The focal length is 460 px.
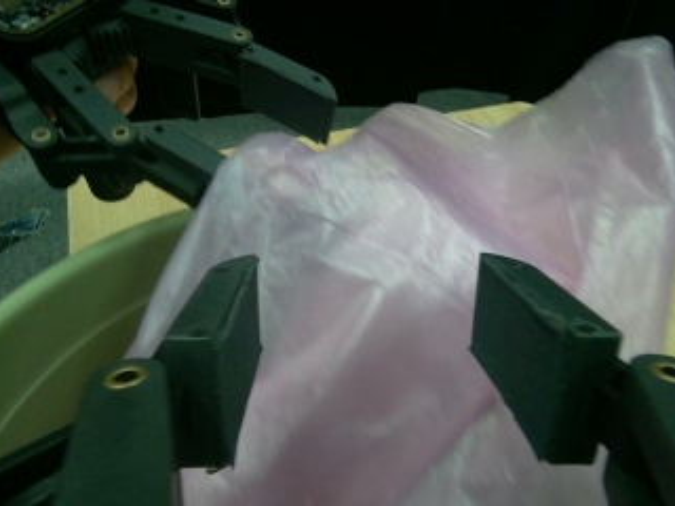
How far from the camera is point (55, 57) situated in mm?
149

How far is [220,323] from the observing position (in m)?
0.070

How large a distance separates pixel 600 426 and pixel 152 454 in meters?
0.064

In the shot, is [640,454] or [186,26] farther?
[186,26]

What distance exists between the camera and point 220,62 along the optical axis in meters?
0.176

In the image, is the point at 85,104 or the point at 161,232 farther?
the point at 161,232

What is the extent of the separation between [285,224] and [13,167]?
162.4 cm

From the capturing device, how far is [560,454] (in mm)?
74

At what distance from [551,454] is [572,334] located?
2.1 centimetres

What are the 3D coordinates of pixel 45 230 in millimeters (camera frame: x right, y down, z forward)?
(-817, -62, 1254)

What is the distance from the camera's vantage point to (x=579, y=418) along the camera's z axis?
7.1 centimetres

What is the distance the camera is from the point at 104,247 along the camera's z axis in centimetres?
15.6

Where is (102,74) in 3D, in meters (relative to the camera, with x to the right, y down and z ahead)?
(-0.094, -0.071, 0.180)

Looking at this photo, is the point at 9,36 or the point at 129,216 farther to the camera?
the point at 129,216

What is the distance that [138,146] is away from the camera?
139mm

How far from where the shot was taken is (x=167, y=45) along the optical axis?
0.573ft
